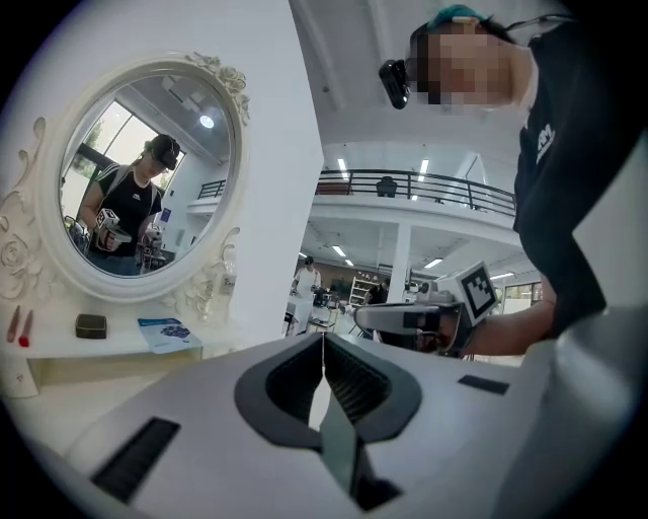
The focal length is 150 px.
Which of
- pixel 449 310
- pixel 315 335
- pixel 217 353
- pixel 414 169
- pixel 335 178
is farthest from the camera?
pixel 414 169

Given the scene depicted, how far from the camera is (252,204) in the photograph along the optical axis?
566 mm

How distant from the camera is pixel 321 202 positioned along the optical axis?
122.81 inches

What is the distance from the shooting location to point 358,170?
11.173 feet

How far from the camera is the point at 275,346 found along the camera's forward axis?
3.13 inches

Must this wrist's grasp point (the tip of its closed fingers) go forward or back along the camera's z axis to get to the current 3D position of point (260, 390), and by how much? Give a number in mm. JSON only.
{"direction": "back", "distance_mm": 67}

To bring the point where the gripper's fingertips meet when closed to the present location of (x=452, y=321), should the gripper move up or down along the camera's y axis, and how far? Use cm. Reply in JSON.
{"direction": "down", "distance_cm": 2.2}

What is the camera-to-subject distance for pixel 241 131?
15.05 inches

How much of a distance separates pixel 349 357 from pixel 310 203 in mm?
1124

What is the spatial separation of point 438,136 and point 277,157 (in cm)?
493.5

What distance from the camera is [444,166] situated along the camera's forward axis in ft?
12.28

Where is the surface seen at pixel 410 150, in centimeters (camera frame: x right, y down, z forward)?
(267.7, -332.3, 378.0)

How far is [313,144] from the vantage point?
94.8 cm

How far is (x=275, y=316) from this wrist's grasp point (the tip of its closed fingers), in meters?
0.89

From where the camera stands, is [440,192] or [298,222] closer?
[298,222]

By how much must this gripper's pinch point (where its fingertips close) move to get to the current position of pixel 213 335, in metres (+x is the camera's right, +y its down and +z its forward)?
(-0.304, 0.153, 0.222)

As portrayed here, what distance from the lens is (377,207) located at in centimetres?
287.0

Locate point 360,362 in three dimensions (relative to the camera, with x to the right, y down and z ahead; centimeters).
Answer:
(1.8, 5.0, 6.4)

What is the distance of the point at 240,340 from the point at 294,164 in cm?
87.7

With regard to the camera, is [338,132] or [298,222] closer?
[298,222]

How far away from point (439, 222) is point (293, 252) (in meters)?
2.95

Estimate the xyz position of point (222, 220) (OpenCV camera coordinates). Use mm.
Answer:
(-314, -116, 416)

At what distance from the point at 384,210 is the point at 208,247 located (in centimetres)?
303.2

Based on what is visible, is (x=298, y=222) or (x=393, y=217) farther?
(x=393, y=217)

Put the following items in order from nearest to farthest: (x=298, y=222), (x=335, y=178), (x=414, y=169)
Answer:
(x=298, y=222) → (x=335, y=178) → (x=414, y=169)

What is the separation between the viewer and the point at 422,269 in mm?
4491

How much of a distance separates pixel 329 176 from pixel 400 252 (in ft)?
8.16
